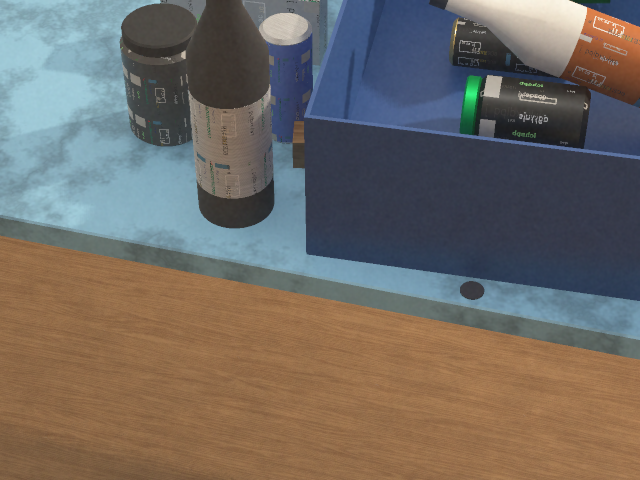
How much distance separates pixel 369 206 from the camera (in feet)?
4.299

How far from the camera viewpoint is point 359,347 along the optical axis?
2547 millimetres

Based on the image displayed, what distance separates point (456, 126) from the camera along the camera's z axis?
1503mm

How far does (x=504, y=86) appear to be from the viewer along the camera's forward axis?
4.699 feet

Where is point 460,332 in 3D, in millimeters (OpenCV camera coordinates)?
(254, 167, 2572)

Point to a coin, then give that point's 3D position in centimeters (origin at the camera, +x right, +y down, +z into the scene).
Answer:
(472,290), at (14.3, 4.7, 133.2)

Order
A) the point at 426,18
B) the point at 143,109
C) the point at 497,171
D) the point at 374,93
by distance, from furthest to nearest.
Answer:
the point at 426,18 > the point at 374,93 > the point at 143,109 > the point at 497,171

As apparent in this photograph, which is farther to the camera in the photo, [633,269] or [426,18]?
[426,18]

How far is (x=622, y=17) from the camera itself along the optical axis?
1642 mm

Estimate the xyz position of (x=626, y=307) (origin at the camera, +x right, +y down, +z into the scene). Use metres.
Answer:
(0.284, 0.063, 1.318)

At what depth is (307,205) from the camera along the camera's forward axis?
1.325 metres

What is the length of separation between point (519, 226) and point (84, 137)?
0.487m

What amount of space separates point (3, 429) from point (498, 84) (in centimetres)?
130.9

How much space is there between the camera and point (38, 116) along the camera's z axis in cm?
152.4

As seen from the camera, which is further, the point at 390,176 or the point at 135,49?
the point at 135,49

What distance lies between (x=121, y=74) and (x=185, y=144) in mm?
144

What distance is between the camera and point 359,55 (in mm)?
1515

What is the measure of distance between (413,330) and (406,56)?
1054 millimetres
